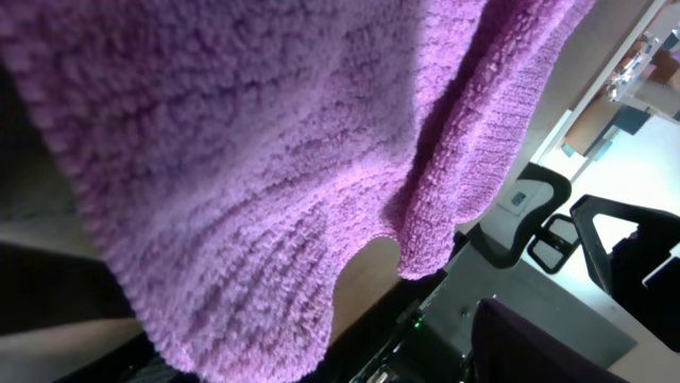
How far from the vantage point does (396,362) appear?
33.5 centimetres

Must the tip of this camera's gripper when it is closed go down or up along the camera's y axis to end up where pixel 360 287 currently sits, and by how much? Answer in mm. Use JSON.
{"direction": "down", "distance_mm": 30}

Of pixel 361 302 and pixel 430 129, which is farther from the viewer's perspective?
pixel 361 302

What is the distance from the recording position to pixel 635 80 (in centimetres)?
95.2

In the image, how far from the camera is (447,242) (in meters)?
0.150

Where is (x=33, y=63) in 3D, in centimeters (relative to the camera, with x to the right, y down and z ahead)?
(-3.3, -1.4, 3.7)

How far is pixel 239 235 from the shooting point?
0.237 feet

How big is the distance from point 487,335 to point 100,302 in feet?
0.287

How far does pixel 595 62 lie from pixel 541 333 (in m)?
0.605

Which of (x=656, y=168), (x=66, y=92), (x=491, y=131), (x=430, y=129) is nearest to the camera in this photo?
(x=66, y=92)

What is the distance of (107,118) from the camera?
44 mm

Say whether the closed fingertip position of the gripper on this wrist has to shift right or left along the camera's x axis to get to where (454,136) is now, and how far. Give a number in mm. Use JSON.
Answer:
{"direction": "right", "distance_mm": 43}

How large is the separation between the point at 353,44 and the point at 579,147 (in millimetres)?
1164

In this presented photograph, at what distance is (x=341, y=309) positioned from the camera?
225 millimetres

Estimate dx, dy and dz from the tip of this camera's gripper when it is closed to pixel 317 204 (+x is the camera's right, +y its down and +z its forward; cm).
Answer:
(-0.6, -3.0, 0.0)

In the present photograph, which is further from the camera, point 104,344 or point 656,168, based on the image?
point 656,168

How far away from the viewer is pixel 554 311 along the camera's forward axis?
9.398 feet

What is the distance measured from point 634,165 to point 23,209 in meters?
2.854

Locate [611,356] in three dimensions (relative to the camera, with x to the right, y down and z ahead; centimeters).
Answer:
(214.3, 131.2, 272.2)

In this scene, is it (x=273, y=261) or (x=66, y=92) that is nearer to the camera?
(x=66, y=92)

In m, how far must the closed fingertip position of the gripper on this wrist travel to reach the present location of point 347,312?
0.161

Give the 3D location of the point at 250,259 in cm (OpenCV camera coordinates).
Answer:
(-2.0, 1.5, 7.6)

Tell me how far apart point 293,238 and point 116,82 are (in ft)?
0.174

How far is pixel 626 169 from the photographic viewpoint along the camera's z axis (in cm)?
219.6

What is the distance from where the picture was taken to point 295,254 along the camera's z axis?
8.8 cm

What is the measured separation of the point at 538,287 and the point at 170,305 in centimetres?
343.0

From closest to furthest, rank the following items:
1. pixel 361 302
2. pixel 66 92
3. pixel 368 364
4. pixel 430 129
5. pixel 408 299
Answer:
1. pixel 66 92
2. pixel 430 129
3. pixel 361 302
4. pixel 368 364
5. pixel 408 299
